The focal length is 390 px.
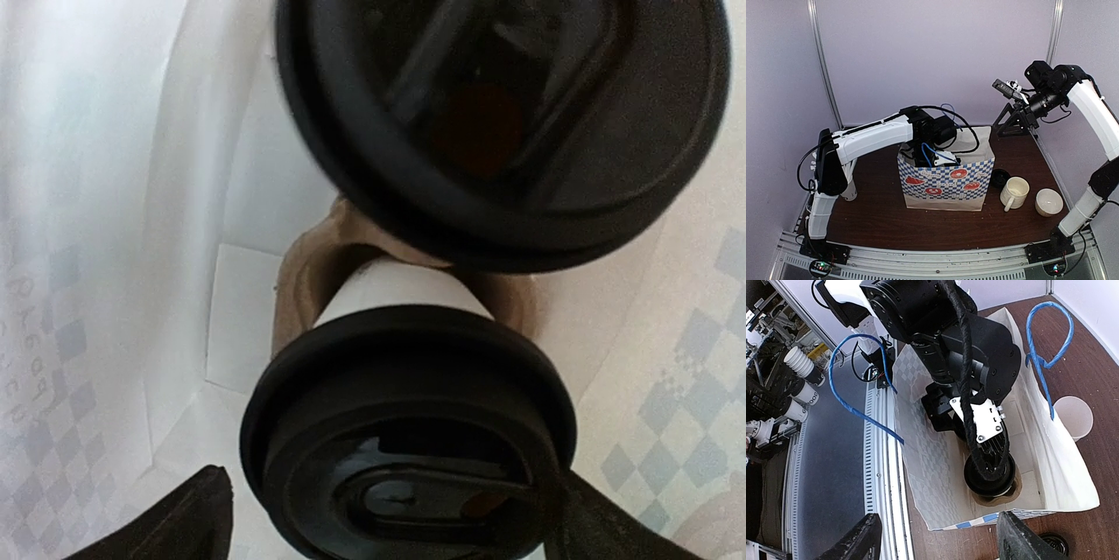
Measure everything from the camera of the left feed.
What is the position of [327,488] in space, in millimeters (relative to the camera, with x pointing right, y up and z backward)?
(-12, -42, -76)

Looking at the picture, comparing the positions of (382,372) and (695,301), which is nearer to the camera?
(382,372)

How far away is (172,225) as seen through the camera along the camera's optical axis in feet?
0.632

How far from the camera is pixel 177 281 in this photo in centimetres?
20.4

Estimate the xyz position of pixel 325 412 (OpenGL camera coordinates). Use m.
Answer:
(-0.011, -0.023, -0.071)

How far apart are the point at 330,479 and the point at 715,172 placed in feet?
0.769

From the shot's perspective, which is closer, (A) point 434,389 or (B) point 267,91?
(A) point 434,389

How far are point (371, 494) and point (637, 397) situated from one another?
20.8 centimetres

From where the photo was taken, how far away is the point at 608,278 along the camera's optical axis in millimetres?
183

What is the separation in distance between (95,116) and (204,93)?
0.058m

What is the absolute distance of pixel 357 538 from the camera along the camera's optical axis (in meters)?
0.082

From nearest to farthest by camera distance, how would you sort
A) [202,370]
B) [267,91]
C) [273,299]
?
[267,91]
[273,299]
[202,370]

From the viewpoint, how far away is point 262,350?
21.6 cm

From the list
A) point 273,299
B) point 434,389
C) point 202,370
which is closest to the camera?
point 434,389

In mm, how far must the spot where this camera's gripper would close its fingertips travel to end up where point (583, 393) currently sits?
166

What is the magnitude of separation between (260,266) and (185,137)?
3.14 inches

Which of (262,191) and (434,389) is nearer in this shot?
(434,389)

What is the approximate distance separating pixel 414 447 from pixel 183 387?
0.696 ft

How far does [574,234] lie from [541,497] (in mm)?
59

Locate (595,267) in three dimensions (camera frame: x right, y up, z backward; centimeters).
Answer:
(10.9, 1.2, -18.2)

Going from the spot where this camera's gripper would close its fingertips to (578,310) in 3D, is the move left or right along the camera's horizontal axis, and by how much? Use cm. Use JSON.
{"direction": "right", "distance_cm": 10.3}

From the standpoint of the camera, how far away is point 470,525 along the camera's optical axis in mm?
84

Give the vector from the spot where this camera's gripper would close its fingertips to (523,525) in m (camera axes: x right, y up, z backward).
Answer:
(0.034, -0.005, 0.012)

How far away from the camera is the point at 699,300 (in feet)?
0.595

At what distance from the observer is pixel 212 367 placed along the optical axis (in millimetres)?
224

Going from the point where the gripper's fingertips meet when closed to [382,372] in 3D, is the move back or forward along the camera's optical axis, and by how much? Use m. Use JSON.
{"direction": "back", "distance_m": 0.017}

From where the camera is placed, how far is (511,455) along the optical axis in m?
0.074
